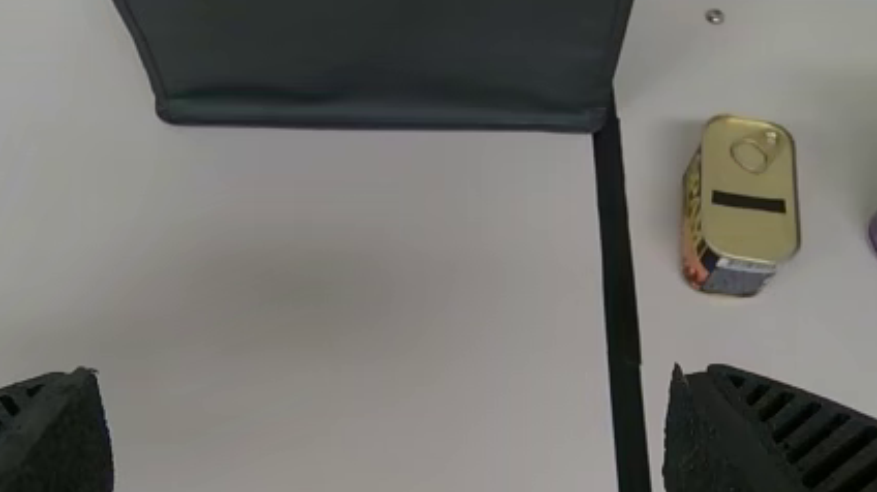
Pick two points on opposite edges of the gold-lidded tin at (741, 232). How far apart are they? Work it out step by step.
True span ~ 10.6 cm
Edge pixels: (741, 118), (741, 294)
Span in the image = 294 - 118 = 176 px
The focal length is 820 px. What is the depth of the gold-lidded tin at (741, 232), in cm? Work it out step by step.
Distance = focal length * true span / span in the image = 820 * 10.6 / 176 = 49.4 cm
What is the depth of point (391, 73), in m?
0.50
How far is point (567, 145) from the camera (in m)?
0.53
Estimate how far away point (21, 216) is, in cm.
50.6
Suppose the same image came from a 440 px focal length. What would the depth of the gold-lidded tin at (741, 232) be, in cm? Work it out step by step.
Distance = focal length * true span / span in the image = 440 * 10.6 / 176 = 26.5 cm
